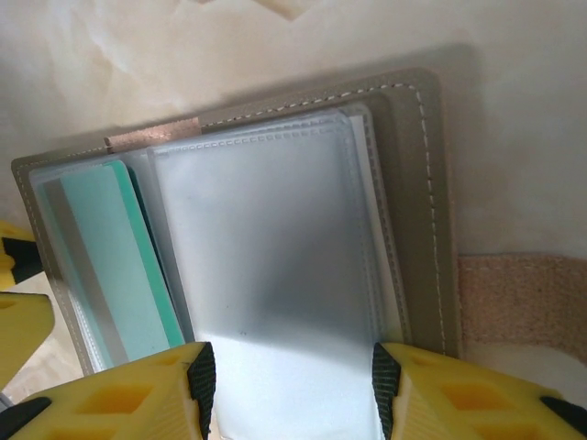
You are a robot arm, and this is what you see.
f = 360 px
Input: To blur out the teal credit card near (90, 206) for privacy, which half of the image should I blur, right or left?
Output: Left.
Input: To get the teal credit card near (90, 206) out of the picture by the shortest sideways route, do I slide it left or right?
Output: Left.
